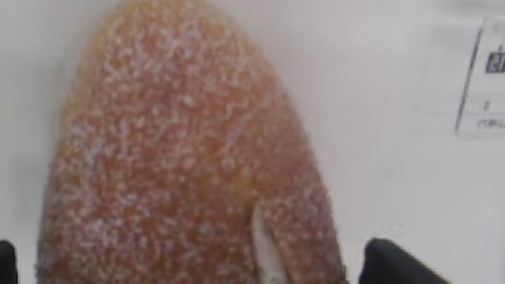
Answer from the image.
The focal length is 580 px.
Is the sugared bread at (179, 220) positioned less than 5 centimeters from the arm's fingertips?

Yes.

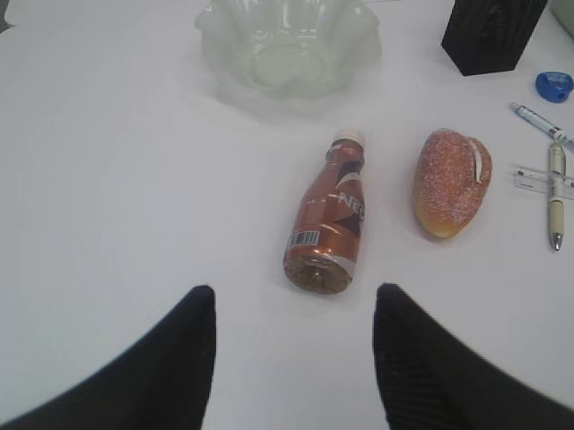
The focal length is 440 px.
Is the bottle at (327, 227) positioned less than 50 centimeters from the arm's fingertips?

Yes.

